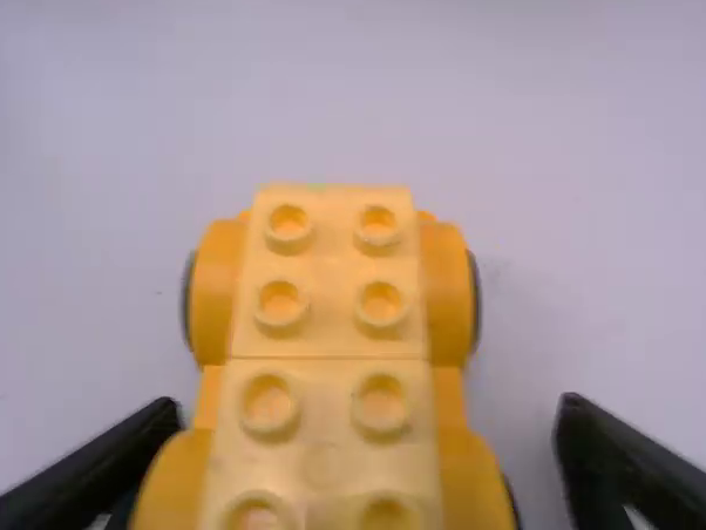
Compared with the fingertips, the block at column 325, row 442 sits off to the side by 0.6 centimetres left.
